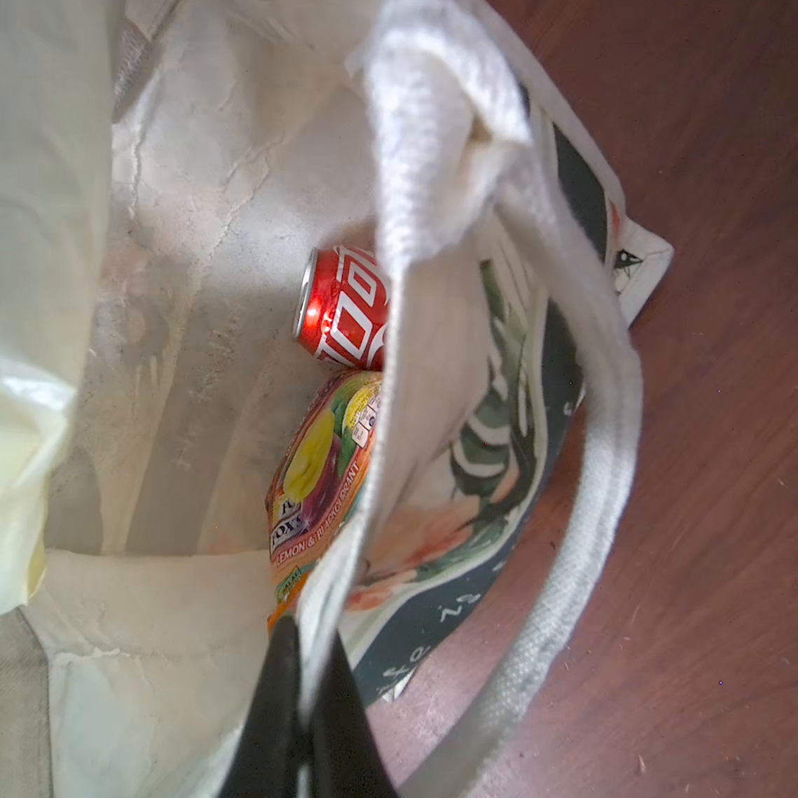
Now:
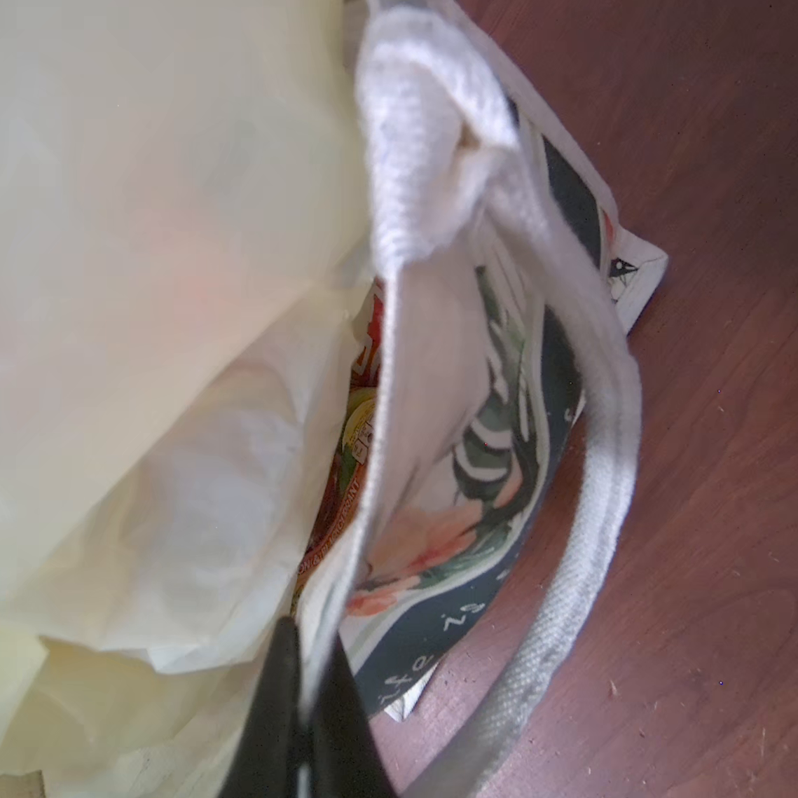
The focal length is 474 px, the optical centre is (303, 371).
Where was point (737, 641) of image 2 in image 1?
[781, 732]
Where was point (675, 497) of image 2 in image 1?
[722, 570]
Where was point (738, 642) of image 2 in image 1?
[783, 734]
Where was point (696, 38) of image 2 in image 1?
[780, 61]
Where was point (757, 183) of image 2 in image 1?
out of view
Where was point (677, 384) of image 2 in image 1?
[732, 448]
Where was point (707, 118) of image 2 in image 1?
[787, 154]
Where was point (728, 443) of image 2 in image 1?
[786, 519]
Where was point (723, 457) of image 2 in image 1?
[779, 534]
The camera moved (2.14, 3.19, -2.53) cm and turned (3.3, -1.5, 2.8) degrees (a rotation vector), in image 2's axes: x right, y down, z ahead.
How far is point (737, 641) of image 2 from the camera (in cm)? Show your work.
Match in image 1: (781, 732)
Lens distortion: small, but non-square pixels can throw off triangulation
Depth ≈ 21.8 cm
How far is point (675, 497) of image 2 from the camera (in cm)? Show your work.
Match in image 1: (722, 570)
Lens distortion: small, but non-square pixels can throw off triangulation
Depth ≈ 24.2 cm
